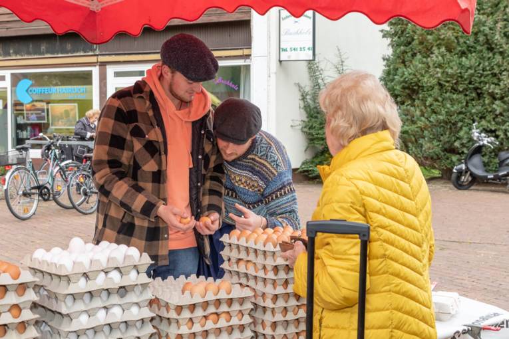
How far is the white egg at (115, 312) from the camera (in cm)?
273.6
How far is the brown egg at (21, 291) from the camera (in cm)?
254.3
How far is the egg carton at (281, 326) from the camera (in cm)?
331.4
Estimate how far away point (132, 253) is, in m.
2.807
